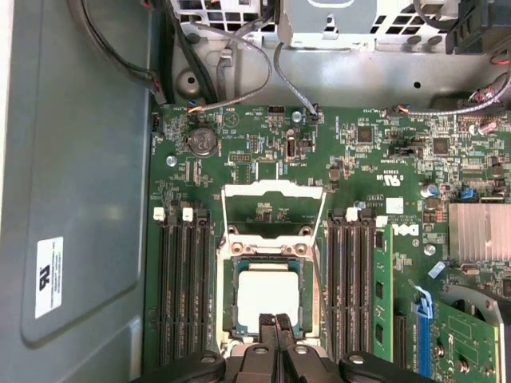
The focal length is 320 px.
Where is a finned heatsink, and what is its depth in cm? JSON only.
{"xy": [479, 231], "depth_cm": 22.3}
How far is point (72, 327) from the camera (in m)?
0.14
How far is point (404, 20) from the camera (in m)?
0.23
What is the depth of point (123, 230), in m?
0.20
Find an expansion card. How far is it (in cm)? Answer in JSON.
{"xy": [447, 335], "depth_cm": 20.1}
